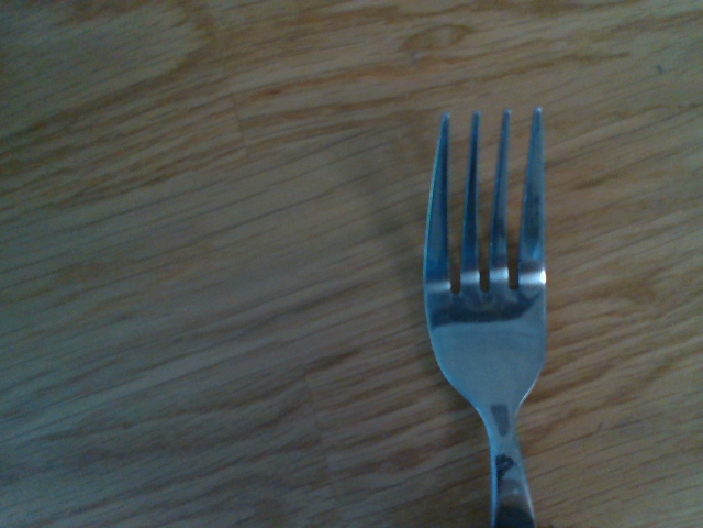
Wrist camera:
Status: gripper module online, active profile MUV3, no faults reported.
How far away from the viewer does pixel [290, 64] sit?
About 0.168 meters from the camera.
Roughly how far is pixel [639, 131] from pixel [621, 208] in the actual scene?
Best guess: 0.020 meters.
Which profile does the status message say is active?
The active profile is MUV3.
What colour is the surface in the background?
The surface is a light brown colour.
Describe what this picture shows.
A shiny metal fork lies on a wooden surface with its tines pointing toward the top of the picture.
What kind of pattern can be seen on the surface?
Streaky wood grain
